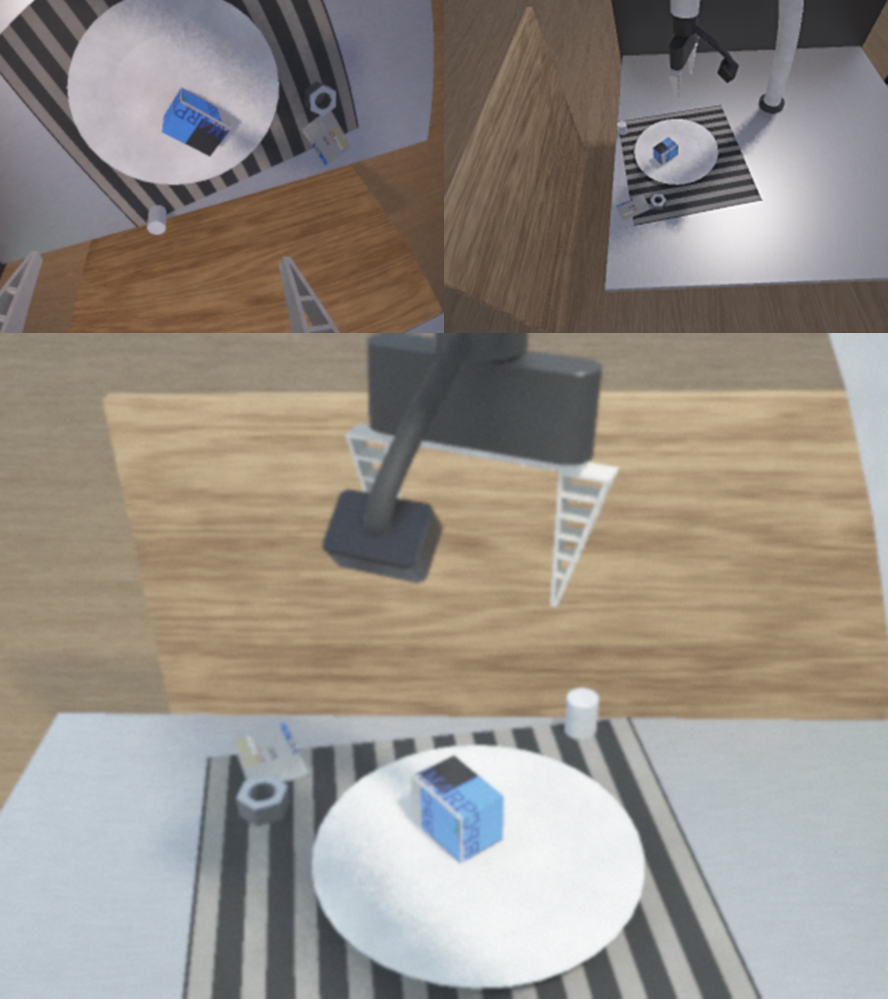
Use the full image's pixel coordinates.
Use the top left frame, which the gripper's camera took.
Are my fingertips within 100 millimeters of the box? Answer: No.
Is the nut inside 150 millimeters of the manipulator's finger tips? Answer: No.
Please find the distance between the card and the gripper's fingertips. Answer: 367 millimeters.
What is the projected distance from the fingertips to the cylinder along the approach direction? Answer: 232 millimeters.
